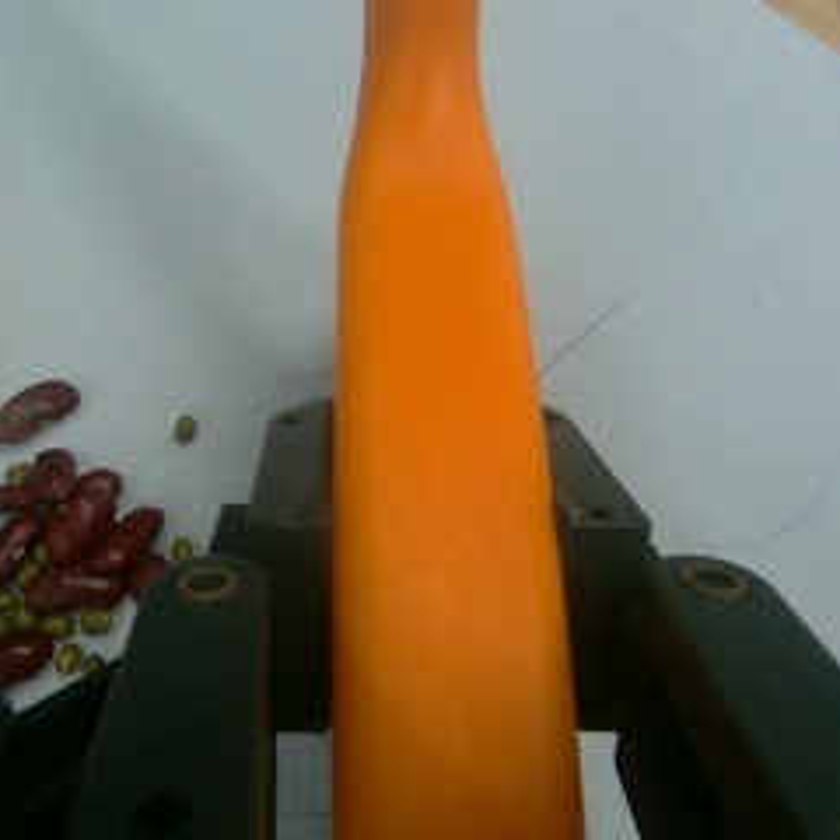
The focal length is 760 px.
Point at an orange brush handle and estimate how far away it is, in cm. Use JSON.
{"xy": [453, 691], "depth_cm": 6.9}
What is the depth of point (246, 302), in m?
0.166
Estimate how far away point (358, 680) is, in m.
0.071
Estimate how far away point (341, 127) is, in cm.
19.1
